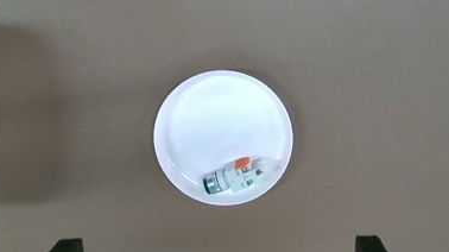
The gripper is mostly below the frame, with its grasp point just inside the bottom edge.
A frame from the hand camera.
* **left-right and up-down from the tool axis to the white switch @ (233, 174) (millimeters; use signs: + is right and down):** [-8, 115]
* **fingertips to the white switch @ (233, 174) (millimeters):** 441
